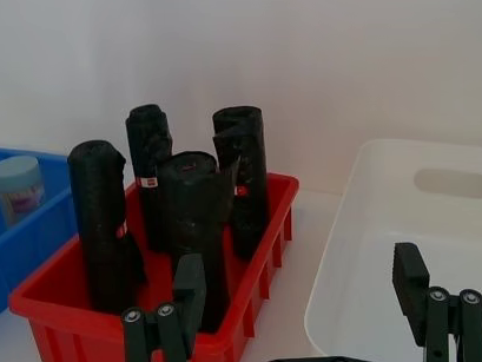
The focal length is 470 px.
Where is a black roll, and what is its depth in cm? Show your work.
Position in the image: (113, 260)
Opposite edges: (79, 231), (124, 223)
Apparent size = √((124 − 79)² + (231 − 223)²) = 46 px
Physical size ≈ 3.6 cm
Depth = focal length × physical size ÷ apparent size = 470 × 3.6 ÷ 46 = 36.8 cm
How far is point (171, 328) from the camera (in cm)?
13.5
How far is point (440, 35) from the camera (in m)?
0.506
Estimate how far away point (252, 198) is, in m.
0.456
